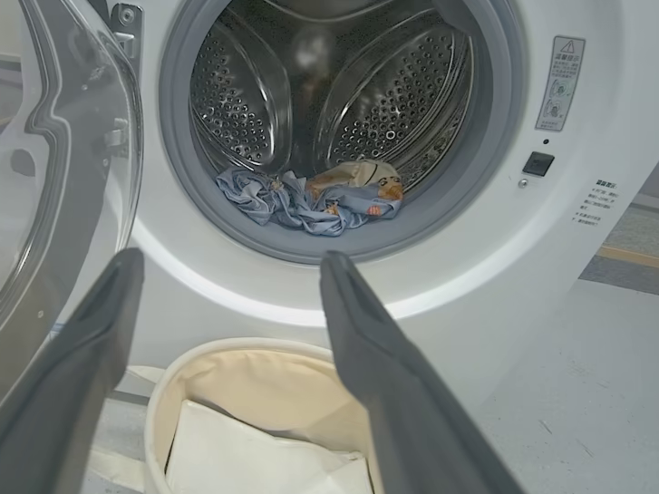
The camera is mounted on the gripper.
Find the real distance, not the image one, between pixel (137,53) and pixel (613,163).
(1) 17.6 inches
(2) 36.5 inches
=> (1)
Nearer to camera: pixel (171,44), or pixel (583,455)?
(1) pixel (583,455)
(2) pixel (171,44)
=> (2)
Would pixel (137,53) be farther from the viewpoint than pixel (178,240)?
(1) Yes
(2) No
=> (2)
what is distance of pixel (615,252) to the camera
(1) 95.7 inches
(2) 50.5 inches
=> (2)
